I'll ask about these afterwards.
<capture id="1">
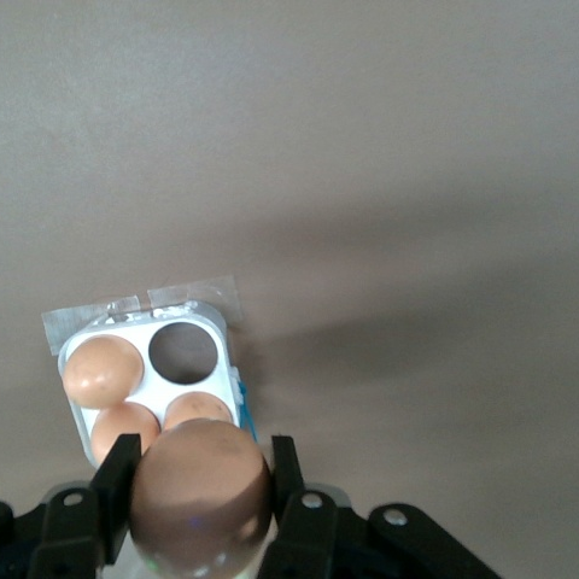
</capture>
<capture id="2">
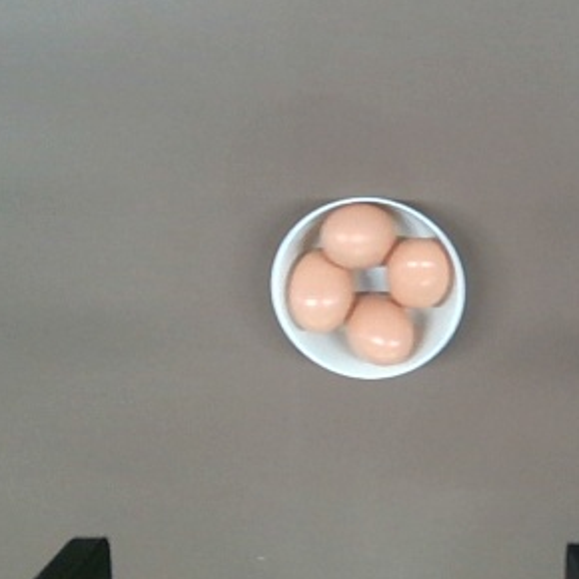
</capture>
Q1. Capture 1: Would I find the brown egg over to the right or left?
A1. left

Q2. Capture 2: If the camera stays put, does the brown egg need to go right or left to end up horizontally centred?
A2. left

